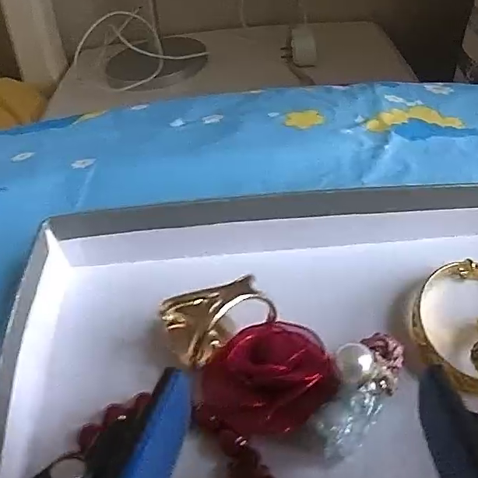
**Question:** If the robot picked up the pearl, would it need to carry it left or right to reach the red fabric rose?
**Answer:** left

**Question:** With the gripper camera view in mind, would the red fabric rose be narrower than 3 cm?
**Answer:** No.

